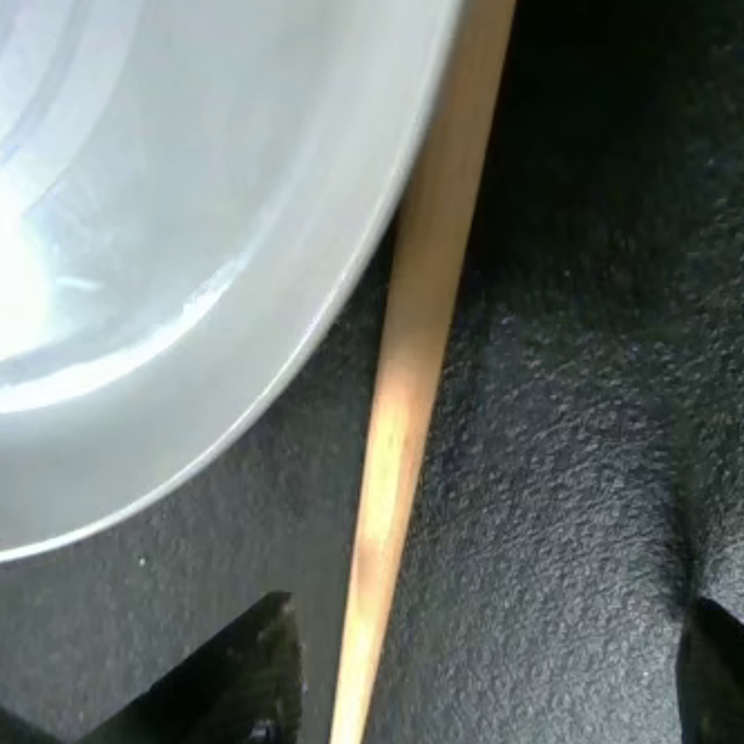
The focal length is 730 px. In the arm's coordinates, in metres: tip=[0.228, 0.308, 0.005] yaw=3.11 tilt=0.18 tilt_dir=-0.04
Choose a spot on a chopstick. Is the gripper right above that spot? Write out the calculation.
Chopstick: at (418, 349)
Where the gripper would land: (489, 581)
Error right in the image ≈ -0.009 m
Error up in the image ≈ 0.036 m
Image right, in the arm's axes = (cos(yaw), sin(yaw)) = (cos(3.11), sin(3.11)) = (-1.000, 0.032)
Image up, in the arm's axes = (-sin(yaw), cos(yaw)) = (-0.032, -1.000)
Move = error right × image right + error up × image up = -0.009 × (-1.000, 0.032) + 0.036 × (-0.032, -1.000) = (0.008, -0.036) m
New position = tip + move = (0.228, 0.308) + (0.008, -0.036) = (0.236, 0.272) m
Length of the move = √(0.008² + (-0.036)²) = 0.037 m
Lined up (within 0.02 m)? 0.037 ≥ 0.02, so no
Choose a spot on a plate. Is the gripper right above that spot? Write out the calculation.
Plate: at (63, 191)
Where the gripper would land: (489, 581)
Error right in the image ≈ -0.053 m
Error up in the image ≈ 0.053 m
Image right, in the arm's axes = (cos(yaw), sin(yaw)) = (cos(3.11), sin(3.11)) = (-1.000, 0.032)
Image up, in the arm's axes = (-sin(yaw), cos(yaw)) = (-0.032, -1.000)
Move = error right × image right + error up × image up = -0.053 × (-1.000, 0.032) + 0.053 × (-0.032, -1.000) = (0.051, -0.055) m
New position = tip + move = (0.228, 0.308) + (0.051, -0.055) = (0.279, 0.253) m
Length of the move = √(0.051² + (-0.055)²) = 0.075 m
Lined up (within 0.02 m)? 0.075 ≥ 0.02, so no
